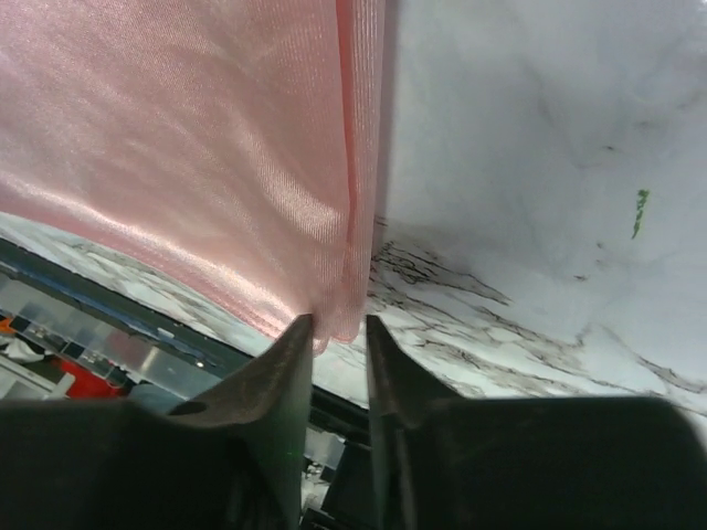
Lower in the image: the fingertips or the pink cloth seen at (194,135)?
the fingertips
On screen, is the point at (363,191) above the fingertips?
yes
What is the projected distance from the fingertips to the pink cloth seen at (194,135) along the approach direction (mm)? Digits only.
20
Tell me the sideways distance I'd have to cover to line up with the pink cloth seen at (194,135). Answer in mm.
left by 37
